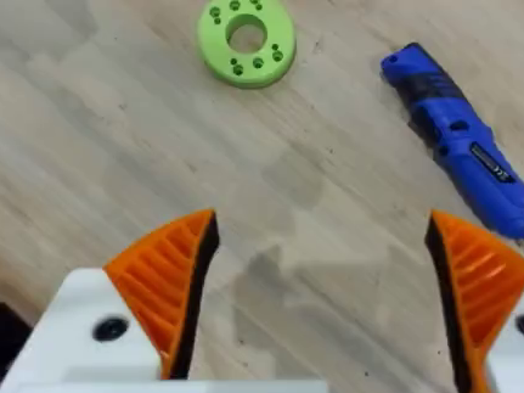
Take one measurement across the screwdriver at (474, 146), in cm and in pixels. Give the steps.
Physical span ~ 5.2 cm
Edges: (445, 169), (492, 133)
Span in pixels = sqrt((492 - 445)**2 + (169 - 133)**2) = 59 px
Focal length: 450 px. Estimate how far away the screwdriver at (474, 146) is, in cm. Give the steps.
Distance from the camera = focal length * physical span / span in pixels = 450 * 5.2 / 59 = 39.7 cm
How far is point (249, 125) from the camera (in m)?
0.42
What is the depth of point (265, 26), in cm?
40.6
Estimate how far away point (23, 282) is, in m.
0.40
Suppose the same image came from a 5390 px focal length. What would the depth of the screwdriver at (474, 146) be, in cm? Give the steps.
Distance from the camera = focal length * physical span / span in pixels = 5390 * 5.2 / 59 = 475.1 cm
